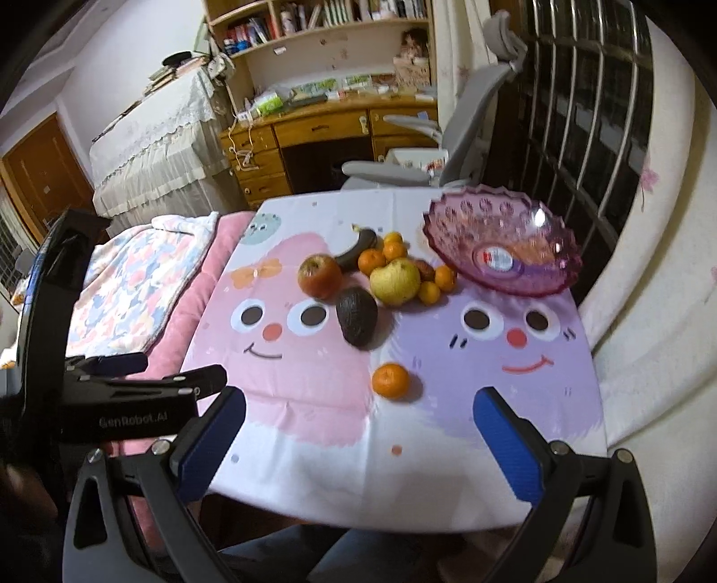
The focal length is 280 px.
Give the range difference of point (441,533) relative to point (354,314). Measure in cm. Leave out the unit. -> -13.3
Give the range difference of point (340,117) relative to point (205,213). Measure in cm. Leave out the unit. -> -41.1
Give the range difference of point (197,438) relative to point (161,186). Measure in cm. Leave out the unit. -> -122.3
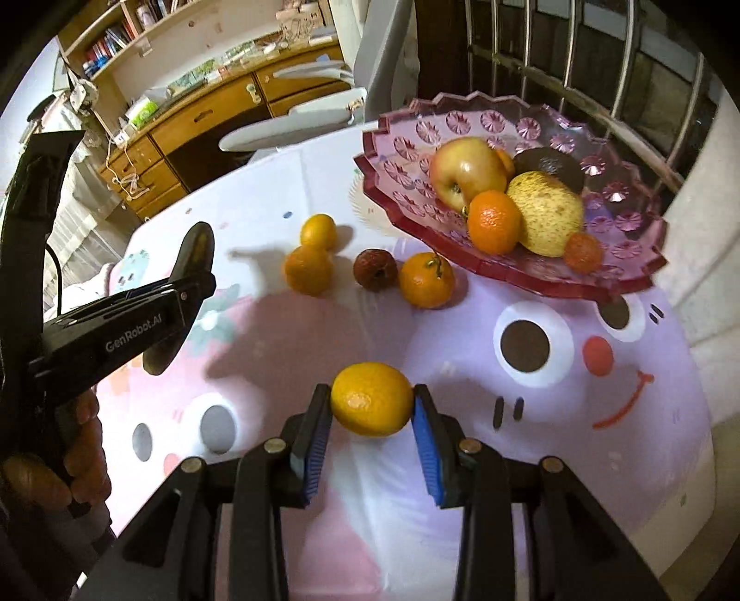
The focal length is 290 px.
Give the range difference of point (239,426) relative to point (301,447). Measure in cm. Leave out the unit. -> 11.3
